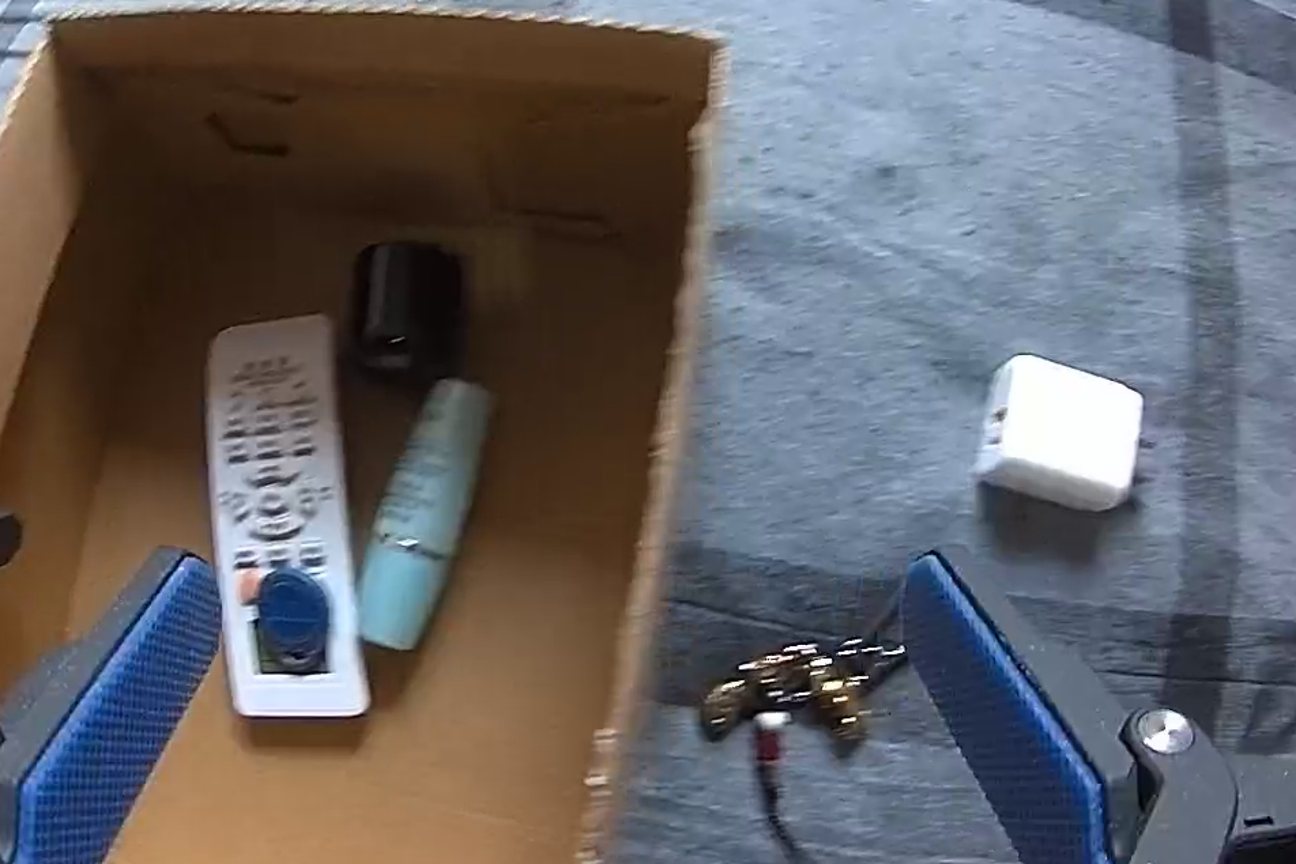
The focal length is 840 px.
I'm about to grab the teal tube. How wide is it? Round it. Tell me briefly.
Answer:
3 centimeters, roughly.
